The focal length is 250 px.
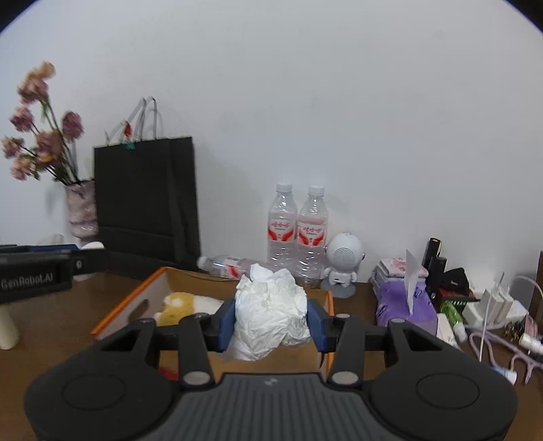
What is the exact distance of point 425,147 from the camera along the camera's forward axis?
45.5 centimetres

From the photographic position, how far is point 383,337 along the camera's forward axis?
86mm

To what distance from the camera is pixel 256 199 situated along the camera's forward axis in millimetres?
570

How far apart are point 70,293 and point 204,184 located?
17.43 inches

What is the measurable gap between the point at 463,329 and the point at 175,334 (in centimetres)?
50.1

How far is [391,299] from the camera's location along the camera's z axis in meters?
0.420

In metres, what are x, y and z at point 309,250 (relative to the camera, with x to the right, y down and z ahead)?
(0.079, 0.012, 0.534)

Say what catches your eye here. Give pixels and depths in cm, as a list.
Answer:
- crumpled white tissue wad (272, 312): 12.5 cm
- mottled pink vase (81, 212): 52.7 cm

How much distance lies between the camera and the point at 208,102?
49.6 centimetres

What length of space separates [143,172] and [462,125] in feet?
2.371

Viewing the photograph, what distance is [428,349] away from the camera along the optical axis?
0.224 feet

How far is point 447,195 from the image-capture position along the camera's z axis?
48.3 cm

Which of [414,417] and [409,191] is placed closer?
[414,417]

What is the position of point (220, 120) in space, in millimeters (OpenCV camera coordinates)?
(-117, -278, 511)

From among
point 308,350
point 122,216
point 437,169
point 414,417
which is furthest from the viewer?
point 122,216

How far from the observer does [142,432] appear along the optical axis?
35mm

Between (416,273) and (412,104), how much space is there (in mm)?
362
